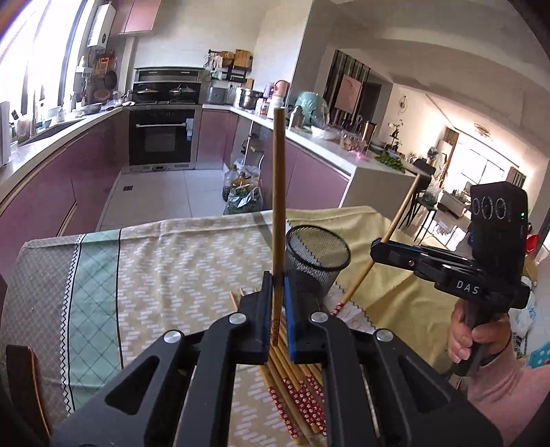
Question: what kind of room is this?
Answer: It's a kitchen that opens onto another living area on the right.

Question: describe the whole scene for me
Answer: A black gripper reaches over a cloth-covered table and holds a thin wooden stick upright. More sticks lie on the cloth near a black mesh cup, and a hand on the right grips a black device. Behind is a kitchen with purple cabinets, a built-in oven and cluttered counters.

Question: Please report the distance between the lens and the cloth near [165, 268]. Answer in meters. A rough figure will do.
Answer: around 0.3 m

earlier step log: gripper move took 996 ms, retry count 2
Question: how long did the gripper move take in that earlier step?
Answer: The gripper move took 996 ms.

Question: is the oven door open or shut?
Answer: shut

